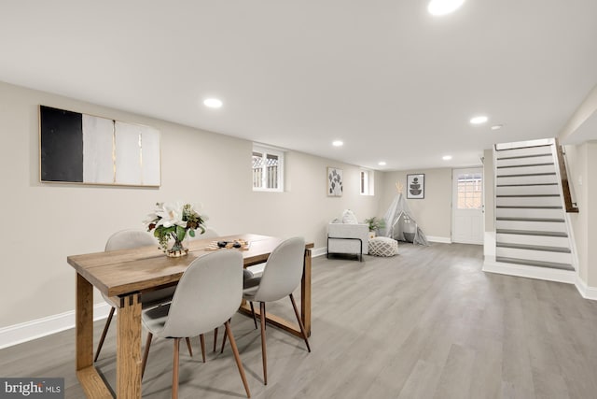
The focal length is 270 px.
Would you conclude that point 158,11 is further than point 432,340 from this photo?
No

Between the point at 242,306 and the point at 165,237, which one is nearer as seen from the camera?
the point at 165,237

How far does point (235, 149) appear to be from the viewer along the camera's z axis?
4.04m

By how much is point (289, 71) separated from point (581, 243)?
4.24 meters

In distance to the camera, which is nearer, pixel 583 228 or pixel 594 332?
pixel 594 332

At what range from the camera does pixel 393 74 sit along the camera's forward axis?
204cm

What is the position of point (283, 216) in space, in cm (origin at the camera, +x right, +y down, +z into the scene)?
(-27, 30, 488)

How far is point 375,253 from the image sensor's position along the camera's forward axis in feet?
18.6

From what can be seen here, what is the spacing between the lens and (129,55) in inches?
70.6

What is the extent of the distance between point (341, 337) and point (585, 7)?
2.53 metres

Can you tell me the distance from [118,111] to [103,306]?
200 centimetres

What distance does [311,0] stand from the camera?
129cm

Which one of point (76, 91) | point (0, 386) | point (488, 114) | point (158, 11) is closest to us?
point (158, 11)

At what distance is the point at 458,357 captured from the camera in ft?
6.67

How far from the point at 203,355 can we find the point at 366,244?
379 centimetres

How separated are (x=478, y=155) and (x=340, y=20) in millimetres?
5321

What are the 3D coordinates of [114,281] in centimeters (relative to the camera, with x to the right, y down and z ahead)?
(-88, 39, 131)

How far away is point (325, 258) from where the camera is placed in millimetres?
5496

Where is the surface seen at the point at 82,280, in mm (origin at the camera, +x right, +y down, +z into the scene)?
(-1435, 539, 1824)

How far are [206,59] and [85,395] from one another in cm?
222

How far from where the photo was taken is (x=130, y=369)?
1.30 meters

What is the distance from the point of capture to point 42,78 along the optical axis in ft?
7.04

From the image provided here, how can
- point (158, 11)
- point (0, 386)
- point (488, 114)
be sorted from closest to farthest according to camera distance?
point (158, 11)
point (0, 386)
point (488, 114)
